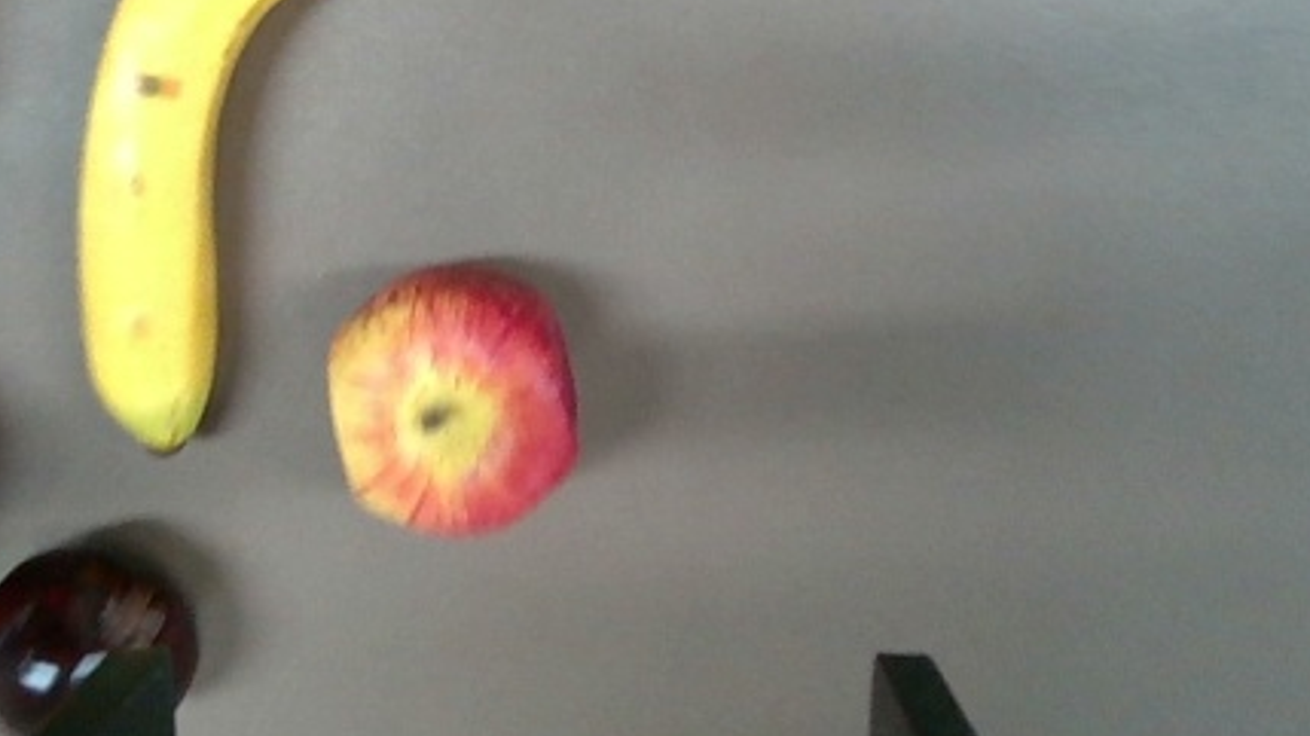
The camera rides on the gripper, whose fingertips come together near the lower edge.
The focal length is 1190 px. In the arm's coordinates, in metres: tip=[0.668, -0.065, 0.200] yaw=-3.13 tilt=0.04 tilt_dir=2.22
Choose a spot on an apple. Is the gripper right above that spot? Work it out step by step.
Apple: at (453, 407)
Going straight down, the gripper lands at: (544, 450)
Error right in the picture ≈ -0.023 m
Error up in the picture ≈ 0.012 m
Picture right, in the arm's axes = (cos(yaw), sin(yaw)) = (cos(-3.13), sin(-3.13)) = (-1.000, -0.012)
Picture up, in the arm's axes = (-sin(yaw), cos(yaw)) = (0.012, -1.000)
Move = error right · picture right + error up · picture up = -0.023 · (-1.000, -0.012) + 0.012 · (0.012, -1.000) = (0.023, -0.012) m
Goal = tip + move = (0.668, -0.065) + (0.023, -0.012) = (0.691, -0.077) m
Length of the move = √(0.023² + (-0.012)²) = 0.026 m
Lined up (within 0.02 m)? 0.026 ≥ 0.02, so no
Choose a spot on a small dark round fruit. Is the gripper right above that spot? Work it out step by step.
Small dark round fruit: at (74, 606)
Going straight down, the gripper lands at: (544, 450)
Error right in the picture ≈ -0.131 m
Error up in the picture ≈ -0.046 m
Picture right, in the arm's axes = (cos(yaw), sin(yaw)) = (cos(-3.13), sin(-3.13)) = (-1.000, -0.012)
Picture up, in the arm's axes = (-sin(yaw), cos(yaw)) = (0.012, -1.000)
Move = error right · picture right + error up · picture up = -0.131 · (-1.000, -0.012) + (-0.046) · (0.012, -1.000) = (0.130, 0.048) m
Goal = tip + move = (0.668, -0.065) + (0.130, 0.048) = (0.798, -0.017) m
Length of the move = √(0.130² + 0.048²) = 0.139 m
Lined up (within 0.02 m)? 0.139 ≥ 0.02, so no
